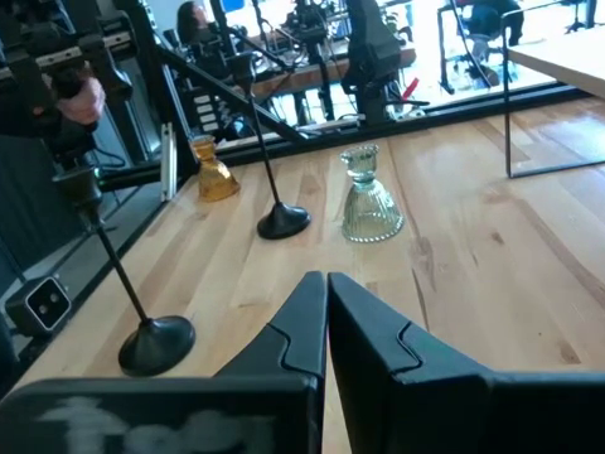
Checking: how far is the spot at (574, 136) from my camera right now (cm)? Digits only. 55.4
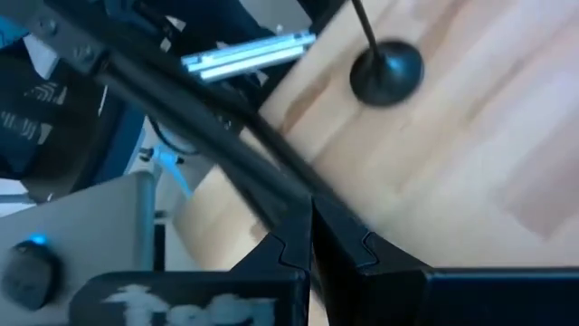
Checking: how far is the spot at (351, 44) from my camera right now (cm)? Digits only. 30.7
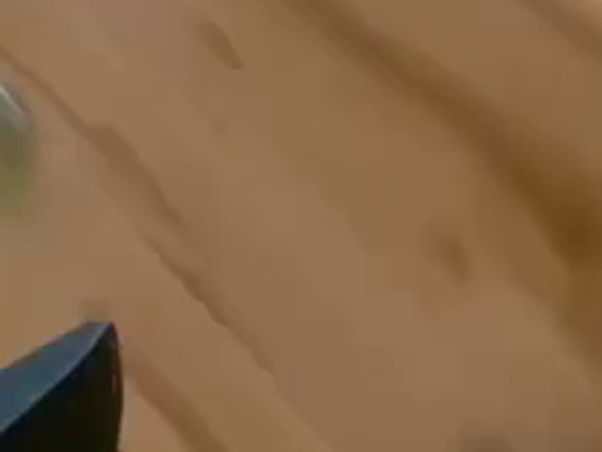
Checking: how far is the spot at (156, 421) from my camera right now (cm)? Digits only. 37.9
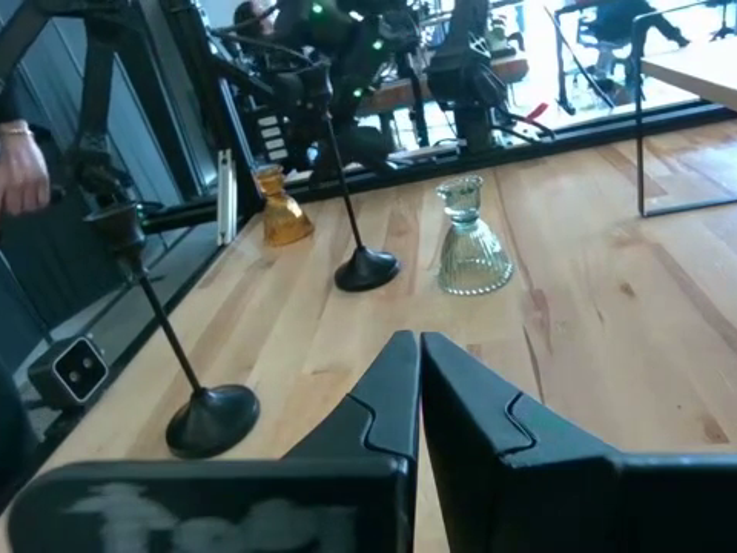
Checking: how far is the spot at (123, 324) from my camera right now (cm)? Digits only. 55.2
